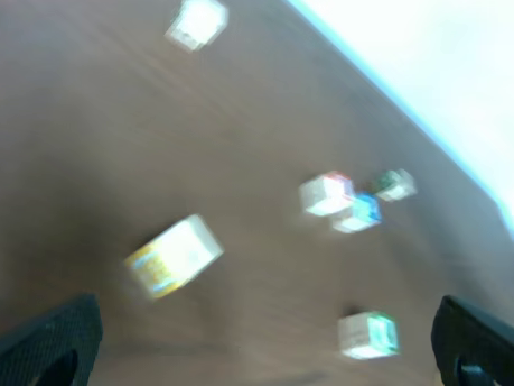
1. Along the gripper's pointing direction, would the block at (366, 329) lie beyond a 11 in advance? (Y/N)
N
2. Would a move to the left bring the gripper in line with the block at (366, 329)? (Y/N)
N
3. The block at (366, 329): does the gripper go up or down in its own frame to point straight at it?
down
